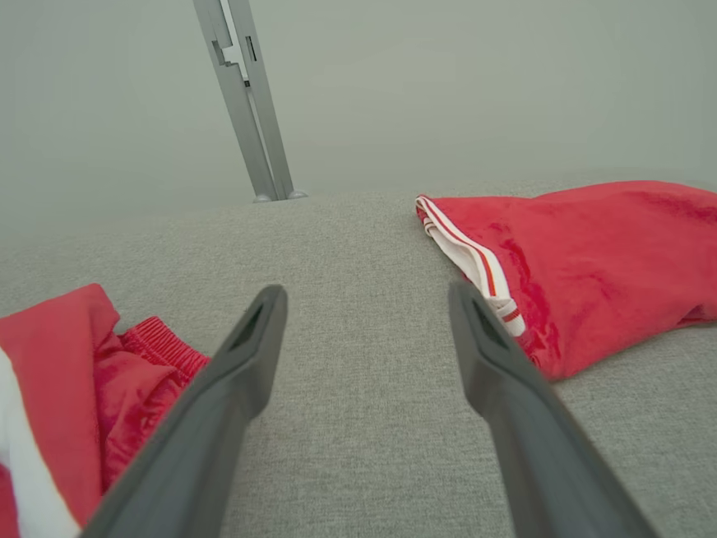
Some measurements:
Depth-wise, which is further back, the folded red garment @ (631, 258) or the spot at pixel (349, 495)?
The folded red garment @ (631, 258) sits farther back.

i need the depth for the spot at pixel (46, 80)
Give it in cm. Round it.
Somewhere near 64cm.

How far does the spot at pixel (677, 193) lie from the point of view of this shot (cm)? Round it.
About 29cm.

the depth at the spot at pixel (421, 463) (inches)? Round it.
About 8in.

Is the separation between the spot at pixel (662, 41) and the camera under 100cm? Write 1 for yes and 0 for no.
1

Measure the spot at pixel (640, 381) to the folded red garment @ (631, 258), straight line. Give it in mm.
Around 80mm.

